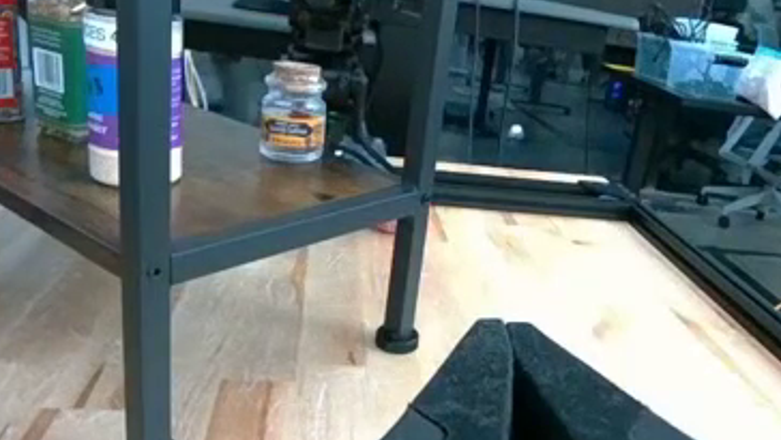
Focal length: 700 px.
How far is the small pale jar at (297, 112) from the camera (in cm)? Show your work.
Real span ~ 4.3 cm
Opposite edges: (260, 110), (327, 114)
Span in the image = sqrt((327 - 260)**2 + (114 - 110)**2) = 67 px
Distance = focal length * real span / span in the image = 700 * 4.3 / 67 = 44.9 cm
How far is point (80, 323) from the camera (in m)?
0.446
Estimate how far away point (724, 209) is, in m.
3.646
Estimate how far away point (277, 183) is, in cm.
41.5
